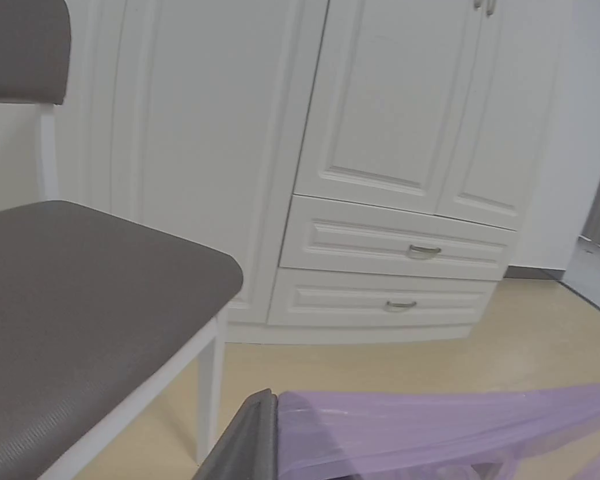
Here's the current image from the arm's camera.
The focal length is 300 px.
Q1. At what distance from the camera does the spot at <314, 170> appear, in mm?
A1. approximately 653 mm

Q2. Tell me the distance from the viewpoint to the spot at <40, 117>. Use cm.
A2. approximately 34.7 cm

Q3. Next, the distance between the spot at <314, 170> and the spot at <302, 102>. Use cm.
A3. approximately 15.0 cm

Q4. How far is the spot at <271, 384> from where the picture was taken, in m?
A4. approximately 0.705 m

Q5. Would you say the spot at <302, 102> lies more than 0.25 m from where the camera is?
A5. yep

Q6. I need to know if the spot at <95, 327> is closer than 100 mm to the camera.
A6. nope

